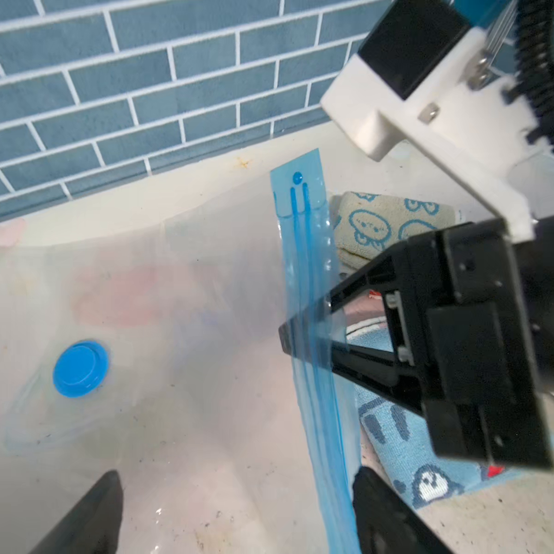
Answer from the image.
If a printed copy of the photo were rotated by 180 degrees once, where would the towel at (375, 220) be, right or left?
left

If the frame stays fixed, which way must the picture move to put the towel at (375, 220) in the centre, left or right?
left

Would a gripper entering from the right border of the photo reach the blue cap at (82, 362) sooner than one entering from the left border?
no

Moving sideways, through which edge could the blue cap at (82, 362) leave the frame only after the longer trip: left or right?
right

